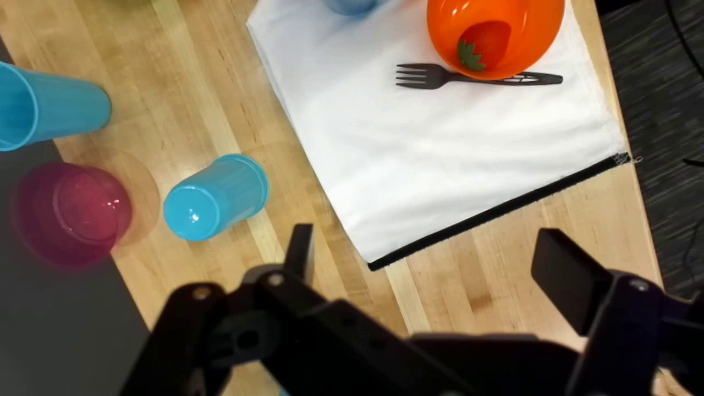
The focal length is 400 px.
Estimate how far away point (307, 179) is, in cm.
44.8
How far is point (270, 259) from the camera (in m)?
0.47
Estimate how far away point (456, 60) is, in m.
0.39
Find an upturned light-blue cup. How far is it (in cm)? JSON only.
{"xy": [216, 198], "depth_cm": 34.6}
